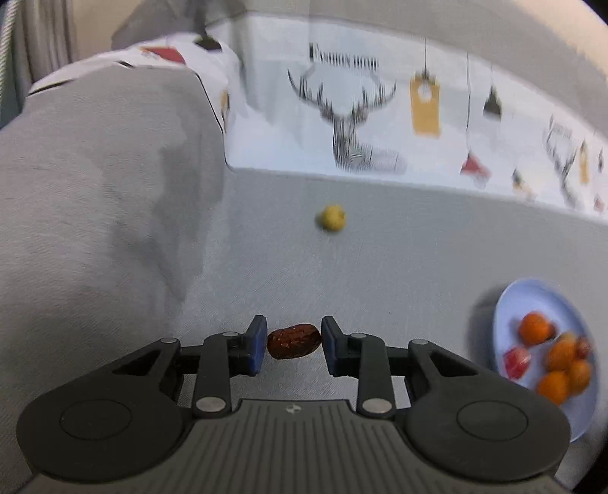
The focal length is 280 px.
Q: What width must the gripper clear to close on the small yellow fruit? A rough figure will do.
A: 0.03 meters
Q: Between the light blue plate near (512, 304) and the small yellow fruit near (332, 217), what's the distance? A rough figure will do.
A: 0.23 meters
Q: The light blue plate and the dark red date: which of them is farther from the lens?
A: The light blue plate
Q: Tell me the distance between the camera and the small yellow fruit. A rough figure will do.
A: 0.29 meters
